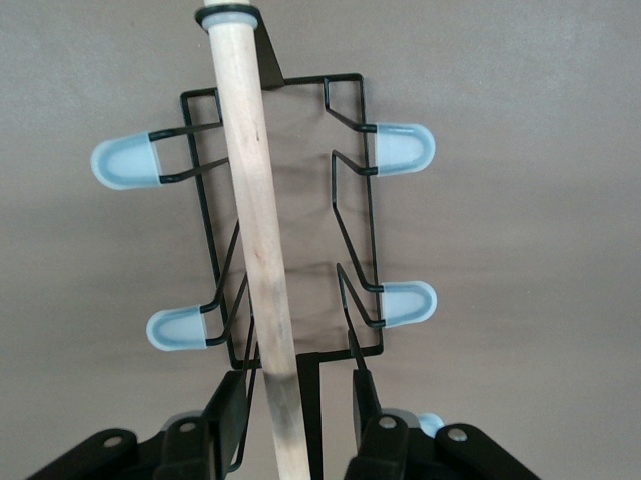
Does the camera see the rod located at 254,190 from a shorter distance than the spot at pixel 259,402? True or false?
true

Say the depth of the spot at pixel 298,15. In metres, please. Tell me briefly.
Its depth is about 0.270 meters.

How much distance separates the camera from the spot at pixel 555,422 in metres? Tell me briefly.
About 0.374 meters from the camera.

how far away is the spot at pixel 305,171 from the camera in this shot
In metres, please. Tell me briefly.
I'd say 0.300 meters.

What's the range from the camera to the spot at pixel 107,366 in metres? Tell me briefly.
0.339 meters or so.

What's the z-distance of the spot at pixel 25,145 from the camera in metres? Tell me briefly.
0.286 meters from the camera.

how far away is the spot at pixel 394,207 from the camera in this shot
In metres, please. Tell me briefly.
Somewhere near 0.310 meters.

